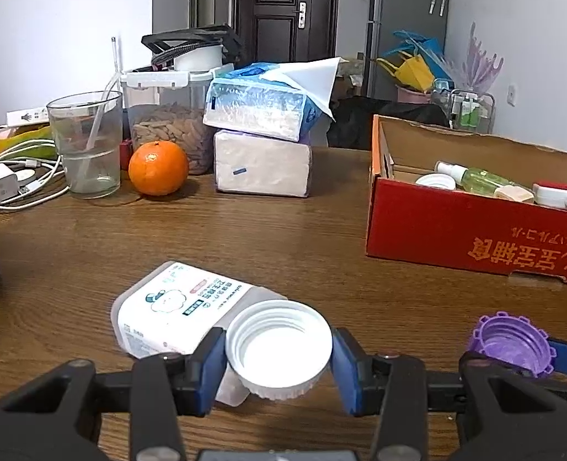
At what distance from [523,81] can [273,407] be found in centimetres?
186.4

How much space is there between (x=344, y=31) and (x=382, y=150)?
14.465 feet

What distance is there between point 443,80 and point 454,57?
0.475 m

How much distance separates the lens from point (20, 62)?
2.419 m

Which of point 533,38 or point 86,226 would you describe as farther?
point 533,38

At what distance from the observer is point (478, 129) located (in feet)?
6.254

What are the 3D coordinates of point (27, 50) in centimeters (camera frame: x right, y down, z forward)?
(-185.7, -131.9, 237.5)

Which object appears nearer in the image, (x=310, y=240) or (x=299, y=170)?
(x=310, y=240)

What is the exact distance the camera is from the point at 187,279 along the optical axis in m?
0.233

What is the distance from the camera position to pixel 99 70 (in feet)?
8.065

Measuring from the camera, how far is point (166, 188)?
41.4 centimetres

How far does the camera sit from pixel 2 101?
2.570m

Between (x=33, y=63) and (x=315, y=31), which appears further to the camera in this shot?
(x=315, y=31)

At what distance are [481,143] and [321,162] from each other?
21.4cm

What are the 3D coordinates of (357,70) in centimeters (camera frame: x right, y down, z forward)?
(76.8, -165.1, 400.6)

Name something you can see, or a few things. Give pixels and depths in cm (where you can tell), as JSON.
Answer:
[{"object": "white screw cap", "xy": [279, 348], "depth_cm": 14.7}, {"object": "glass", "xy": [84, 144]}]

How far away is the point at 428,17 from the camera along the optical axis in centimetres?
257.6

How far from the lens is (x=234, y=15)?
13.802 ft
